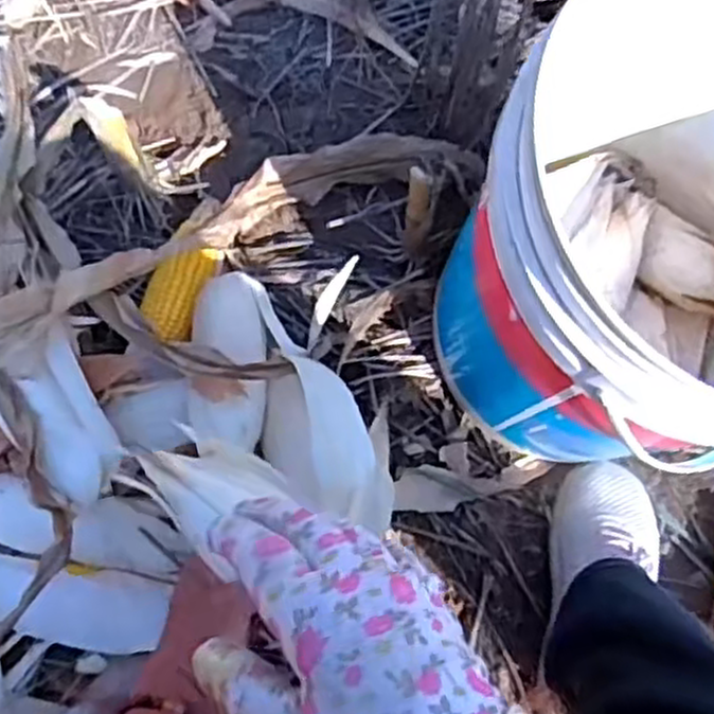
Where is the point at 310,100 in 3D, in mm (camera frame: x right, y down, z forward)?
(-47, -272, 915)

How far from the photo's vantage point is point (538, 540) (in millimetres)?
759

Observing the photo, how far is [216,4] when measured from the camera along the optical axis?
959 millimetres

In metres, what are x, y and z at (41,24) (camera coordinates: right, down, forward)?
(-0.340, -0.357, 0.947)

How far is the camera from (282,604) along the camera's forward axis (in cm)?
29.2

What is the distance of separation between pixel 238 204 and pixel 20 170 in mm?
189

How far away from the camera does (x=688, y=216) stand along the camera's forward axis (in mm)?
770

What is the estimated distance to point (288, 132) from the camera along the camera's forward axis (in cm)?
91.2

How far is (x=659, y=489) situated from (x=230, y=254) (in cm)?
48.9

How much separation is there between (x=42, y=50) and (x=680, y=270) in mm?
710

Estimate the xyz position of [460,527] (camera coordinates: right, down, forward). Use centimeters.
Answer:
(9.9, 16.4, 76.5)

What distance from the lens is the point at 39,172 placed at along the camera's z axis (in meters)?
0.73

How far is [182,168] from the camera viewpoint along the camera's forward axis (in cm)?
90.0

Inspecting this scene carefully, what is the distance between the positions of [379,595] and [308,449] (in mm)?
316

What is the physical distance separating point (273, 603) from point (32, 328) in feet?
1.39

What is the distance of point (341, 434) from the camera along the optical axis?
61.9 centimetres

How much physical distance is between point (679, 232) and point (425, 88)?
0.30 meters

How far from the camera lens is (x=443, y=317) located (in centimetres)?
78.6
